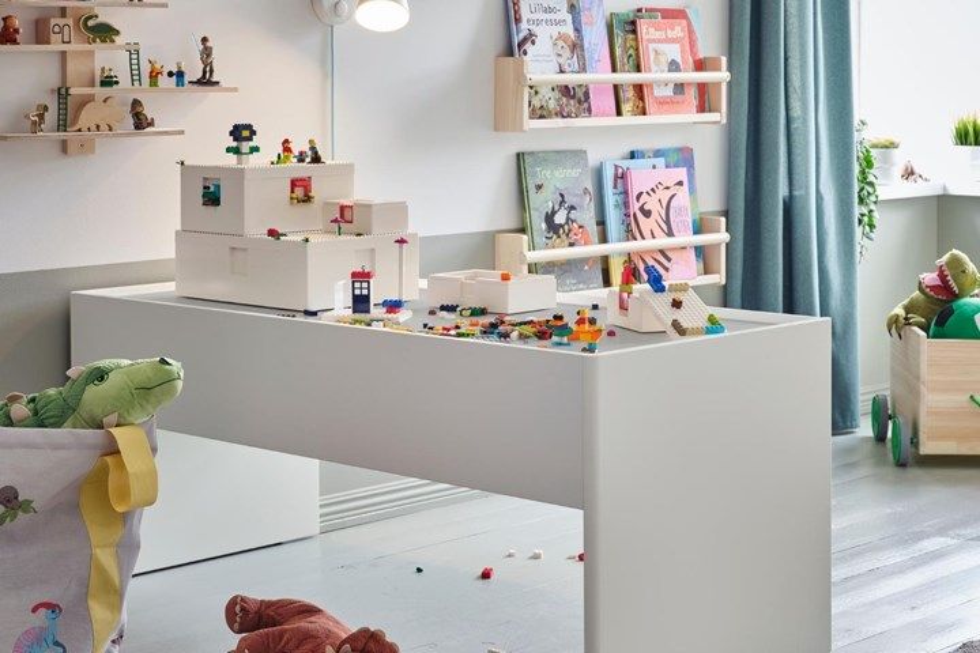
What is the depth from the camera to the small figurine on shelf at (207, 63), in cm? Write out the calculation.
Opposite edges: (208, 36), (202, 85)
Physical span across the line of sight ≈ 9.7 cm
Span in the image = sqrt((208 - 202)^2 + (85 - 36)^2) = 49 px
Focal length ≈ 1600 px
Depth = focal length * physical span / span in the image = 1600 * 9.7 / 49 = 316.7 cm
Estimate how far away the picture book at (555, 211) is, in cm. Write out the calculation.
Opposite edges: (551, 150), (569, 291)
Physical span across the line of sight ≈ 34.7 cm
Span in the image = sqrt((569 - 551)^2 + (291 - 150)^2) = 142 px
Depth = focal length * physical span / span in the image = 1600 * 34.7 / 142 = 391.0 cm
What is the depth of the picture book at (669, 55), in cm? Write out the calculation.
Opposite edges: (662, 7), (674, 115)
Physical span across the line of sight ≈ 28.1 cm
Span in the image = sqrt((674 - 662)^2 + (115 - 7)^2) = 109 px
Depth = focal length * physical span / span in the image = 1600 * 28.1 / 109 = 412.5 cm
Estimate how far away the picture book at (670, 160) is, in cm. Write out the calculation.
Opposite edges: (629, 150), (701, 262)
Physical span across the line of sight ≈ 34.8 cm
Span in the image = sqrt((701 - 629)^2 + (262 - 150)^2) = 133 px
Depth = focal length * physical span / span in the image = 1600 * 34.8 / 133 = 418.6 cm
